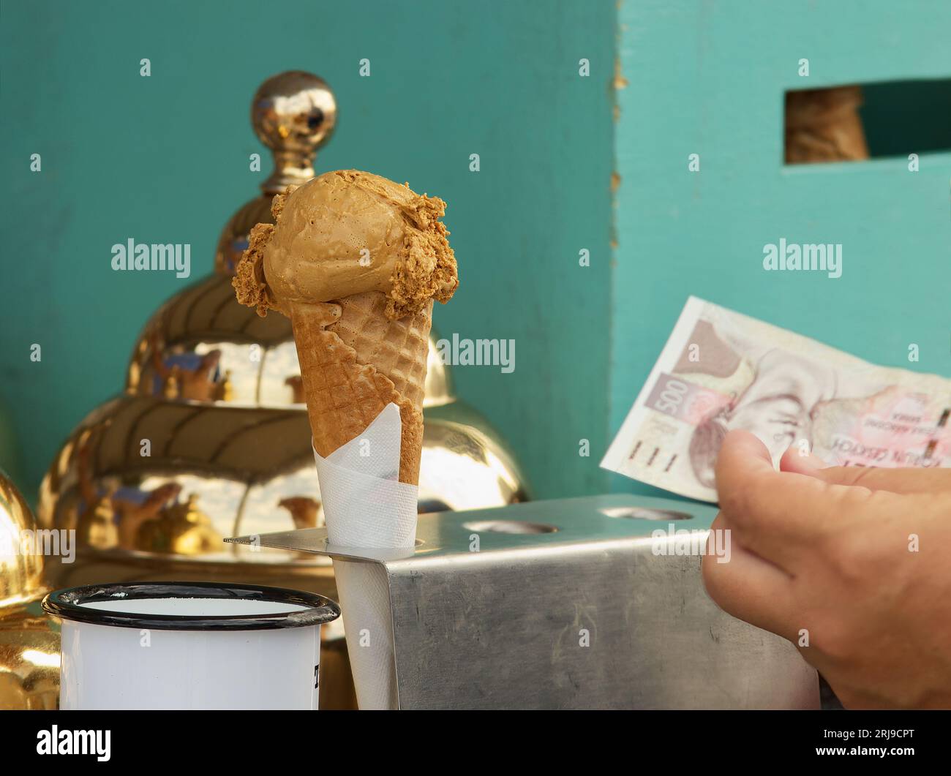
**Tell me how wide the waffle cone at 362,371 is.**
Approximately 4.4 cm.

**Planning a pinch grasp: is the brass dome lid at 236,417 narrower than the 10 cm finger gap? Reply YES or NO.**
NO.

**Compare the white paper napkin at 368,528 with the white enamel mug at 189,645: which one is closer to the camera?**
The white enamel mug.

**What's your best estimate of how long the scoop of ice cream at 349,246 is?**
Approximately 6.7 cm.

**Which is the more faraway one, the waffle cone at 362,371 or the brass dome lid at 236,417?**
The brass dome lid.

